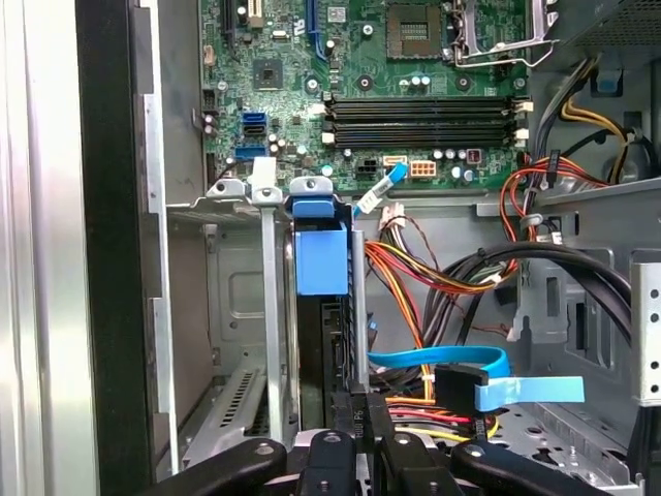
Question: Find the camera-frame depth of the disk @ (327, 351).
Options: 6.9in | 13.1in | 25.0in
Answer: 6.9in

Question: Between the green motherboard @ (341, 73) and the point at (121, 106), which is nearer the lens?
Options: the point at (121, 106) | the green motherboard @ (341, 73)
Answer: the point at (121, 106)

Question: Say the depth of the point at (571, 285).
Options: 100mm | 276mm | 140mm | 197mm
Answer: 276mm

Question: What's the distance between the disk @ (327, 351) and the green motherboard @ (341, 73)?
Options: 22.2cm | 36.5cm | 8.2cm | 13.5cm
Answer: 22.2cm

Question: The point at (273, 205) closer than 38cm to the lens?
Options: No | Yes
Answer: Yes

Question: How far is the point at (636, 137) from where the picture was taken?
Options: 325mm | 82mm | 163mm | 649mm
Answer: 325mm

